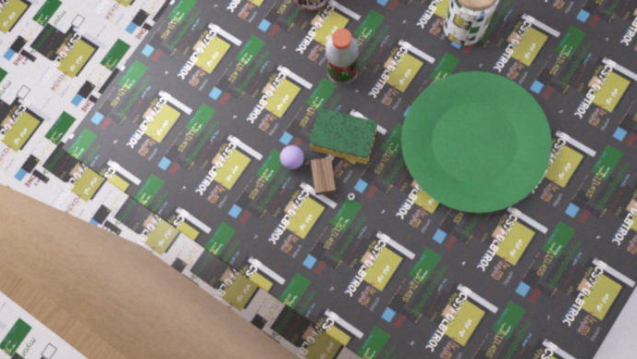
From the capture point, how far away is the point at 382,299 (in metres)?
1.064

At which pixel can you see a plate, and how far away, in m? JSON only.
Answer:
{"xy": [476, 142], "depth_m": 1.113}

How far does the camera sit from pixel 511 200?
42.38 inches

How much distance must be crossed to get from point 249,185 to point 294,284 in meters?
0.185

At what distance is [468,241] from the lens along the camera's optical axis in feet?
3.541

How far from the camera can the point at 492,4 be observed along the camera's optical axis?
103.3cm

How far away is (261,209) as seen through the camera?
1.108m

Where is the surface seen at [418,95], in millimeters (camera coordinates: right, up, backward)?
(168, 141, -1124)

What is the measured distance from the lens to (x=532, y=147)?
3.608 ft

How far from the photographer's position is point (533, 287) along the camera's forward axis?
1058 millimetres

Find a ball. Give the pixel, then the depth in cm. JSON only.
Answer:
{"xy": [291, 157], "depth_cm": 108.6}

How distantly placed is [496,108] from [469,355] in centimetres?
41.0

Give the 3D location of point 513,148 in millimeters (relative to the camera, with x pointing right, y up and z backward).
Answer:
(323, 51, -1108)

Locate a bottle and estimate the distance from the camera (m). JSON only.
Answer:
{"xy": [342, 57], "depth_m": 1.053}

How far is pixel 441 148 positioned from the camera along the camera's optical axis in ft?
3.653

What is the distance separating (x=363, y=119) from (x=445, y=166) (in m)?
0.156

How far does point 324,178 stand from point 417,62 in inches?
10.45

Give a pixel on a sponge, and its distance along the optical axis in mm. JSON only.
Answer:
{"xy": [343, 135], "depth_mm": 1090}
